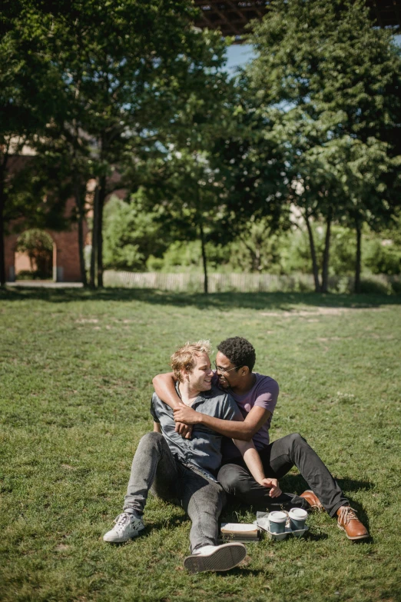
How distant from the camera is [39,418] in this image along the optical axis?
19.1ft

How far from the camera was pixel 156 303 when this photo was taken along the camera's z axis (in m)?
15.7

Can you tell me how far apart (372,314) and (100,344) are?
993cm

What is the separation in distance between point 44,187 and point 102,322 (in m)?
12.5

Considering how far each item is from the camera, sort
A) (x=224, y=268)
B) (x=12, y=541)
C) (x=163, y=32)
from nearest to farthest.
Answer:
1. (x=12, y=541)
2. (x=163, y=32)
3. (x=224, y=268)

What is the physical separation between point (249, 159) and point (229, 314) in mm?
11111

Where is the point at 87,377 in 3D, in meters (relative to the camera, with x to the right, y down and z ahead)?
(-1.78, 1.20, 7.63)

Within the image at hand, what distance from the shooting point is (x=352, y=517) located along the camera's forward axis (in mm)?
3721

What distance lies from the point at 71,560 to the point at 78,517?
56 cm

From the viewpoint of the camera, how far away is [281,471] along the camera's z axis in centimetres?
418

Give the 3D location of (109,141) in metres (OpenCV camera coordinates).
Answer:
(-3.50, -6.15, 18.56)

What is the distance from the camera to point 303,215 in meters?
23.8

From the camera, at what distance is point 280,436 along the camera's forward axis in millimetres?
5852

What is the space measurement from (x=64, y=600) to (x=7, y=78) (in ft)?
46.0

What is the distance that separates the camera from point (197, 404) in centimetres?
410

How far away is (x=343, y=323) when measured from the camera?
45.5 ft

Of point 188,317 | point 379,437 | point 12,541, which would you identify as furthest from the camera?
point 188,317

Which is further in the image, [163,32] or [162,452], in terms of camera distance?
[163,32]

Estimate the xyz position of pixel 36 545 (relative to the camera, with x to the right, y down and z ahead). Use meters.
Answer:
(-1.16, 1.73, 3.41)

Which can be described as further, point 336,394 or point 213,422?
point 336,394

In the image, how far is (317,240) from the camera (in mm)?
35375

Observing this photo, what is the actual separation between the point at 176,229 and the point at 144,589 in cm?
2054

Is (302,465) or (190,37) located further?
(190,37)
